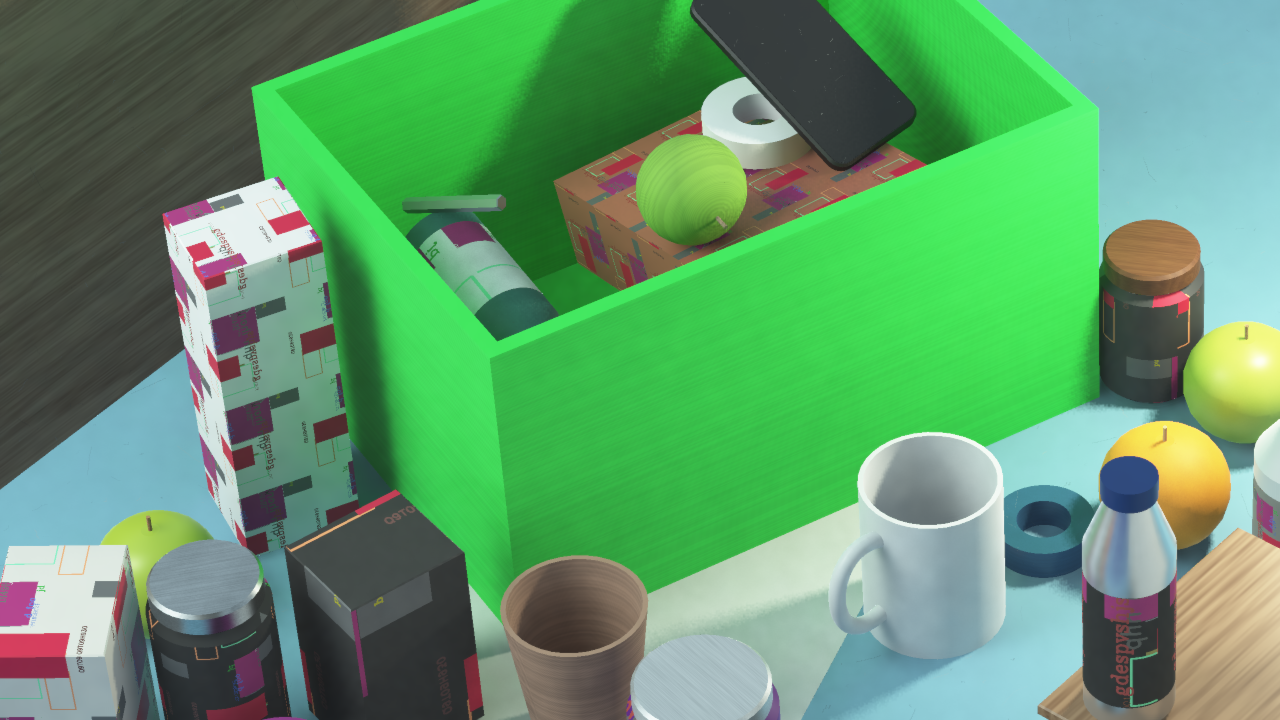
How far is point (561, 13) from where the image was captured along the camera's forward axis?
285.8 centimetres

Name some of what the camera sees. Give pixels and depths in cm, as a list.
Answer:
- box [262, 364]: 270.7 cm

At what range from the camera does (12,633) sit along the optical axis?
2.532 meters

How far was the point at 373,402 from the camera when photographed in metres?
2.797

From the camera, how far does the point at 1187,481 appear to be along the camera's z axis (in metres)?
2.698

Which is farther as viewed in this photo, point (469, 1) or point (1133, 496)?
point (469, 1)

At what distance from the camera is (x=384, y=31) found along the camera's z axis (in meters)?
3.301

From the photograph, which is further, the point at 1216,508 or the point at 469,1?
the point at 469,1

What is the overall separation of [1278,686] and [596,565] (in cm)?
38.8

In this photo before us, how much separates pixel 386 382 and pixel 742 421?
0.709 ft

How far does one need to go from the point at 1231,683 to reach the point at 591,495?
1.289 ft

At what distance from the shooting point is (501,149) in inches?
113.95

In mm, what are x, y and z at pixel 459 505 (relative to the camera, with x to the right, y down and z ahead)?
(-105, 84, 2722)

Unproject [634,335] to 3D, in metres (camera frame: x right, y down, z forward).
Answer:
(-0.003, -0.014, 2.622)

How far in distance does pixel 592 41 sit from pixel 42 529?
1.471 ft

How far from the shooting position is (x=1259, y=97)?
307.1cm

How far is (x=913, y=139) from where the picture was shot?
115.30 inches

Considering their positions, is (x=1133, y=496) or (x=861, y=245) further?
(x=861, y=245)
